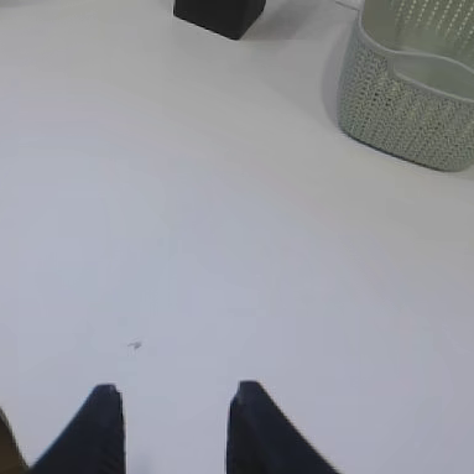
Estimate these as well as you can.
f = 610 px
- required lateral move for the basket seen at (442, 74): right
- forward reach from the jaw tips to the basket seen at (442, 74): 363 mm
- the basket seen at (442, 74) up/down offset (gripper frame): up 20 mm
